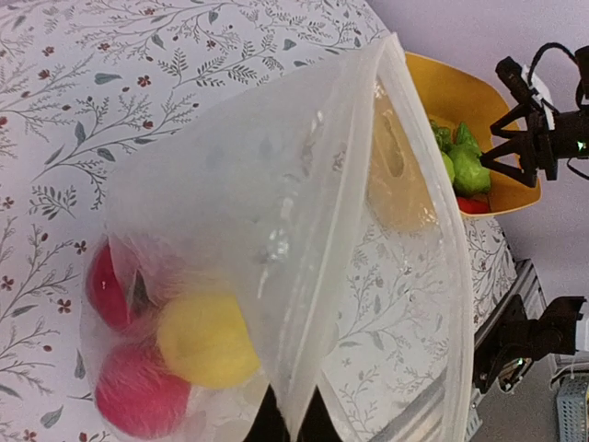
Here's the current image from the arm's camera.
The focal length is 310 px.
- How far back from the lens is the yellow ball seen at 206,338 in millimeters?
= 180
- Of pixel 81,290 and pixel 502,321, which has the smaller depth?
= pixel 81,290
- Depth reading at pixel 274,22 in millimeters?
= 417
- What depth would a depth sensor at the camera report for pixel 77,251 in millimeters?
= 233
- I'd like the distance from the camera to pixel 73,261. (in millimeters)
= 229
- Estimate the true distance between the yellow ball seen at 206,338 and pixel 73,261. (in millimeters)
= 152
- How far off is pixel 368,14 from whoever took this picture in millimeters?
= 541
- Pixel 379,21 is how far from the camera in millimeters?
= 551
